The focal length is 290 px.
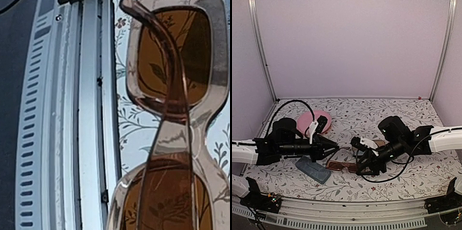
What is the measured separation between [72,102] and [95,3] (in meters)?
0.14

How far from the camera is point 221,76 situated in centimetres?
10.8

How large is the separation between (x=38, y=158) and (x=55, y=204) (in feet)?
0.18

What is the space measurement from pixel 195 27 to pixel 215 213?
73mm

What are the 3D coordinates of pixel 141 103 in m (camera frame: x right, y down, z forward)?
(0.010, -0.005, 0.116)

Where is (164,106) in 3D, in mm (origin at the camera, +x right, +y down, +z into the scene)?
(18, -3, 108)

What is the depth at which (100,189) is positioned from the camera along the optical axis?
263 mm

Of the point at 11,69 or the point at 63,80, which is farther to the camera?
the point at 11,69

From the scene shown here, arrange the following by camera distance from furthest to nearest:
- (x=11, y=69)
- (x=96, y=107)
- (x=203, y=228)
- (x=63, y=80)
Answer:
(x=11, y=69) → (x=63, y=80) → (x=96, y=107) → (x=203, y=228)

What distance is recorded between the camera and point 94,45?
332 mm

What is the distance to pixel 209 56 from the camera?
0.361 feet

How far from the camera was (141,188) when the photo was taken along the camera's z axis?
0.10 meters

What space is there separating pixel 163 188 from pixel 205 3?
0.08 meters

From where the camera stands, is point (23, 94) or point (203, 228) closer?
point (203, 228)

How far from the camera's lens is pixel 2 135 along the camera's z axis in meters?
0.35

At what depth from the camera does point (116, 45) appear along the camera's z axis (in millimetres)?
318

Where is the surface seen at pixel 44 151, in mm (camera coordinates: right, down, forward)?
(-76, 39, 308)

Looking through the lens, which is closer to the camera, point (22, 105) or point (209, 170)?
point (209, 170)

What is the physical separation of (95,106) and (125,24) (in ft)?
0.34

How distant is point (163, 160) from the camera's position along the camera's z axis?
99 millimetres

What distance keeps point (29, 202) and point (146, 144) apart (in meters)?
0.14

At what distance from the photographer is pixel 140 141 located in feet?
0.86

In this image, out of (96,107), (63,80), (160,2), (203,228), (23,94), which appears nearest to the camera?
(203,228)
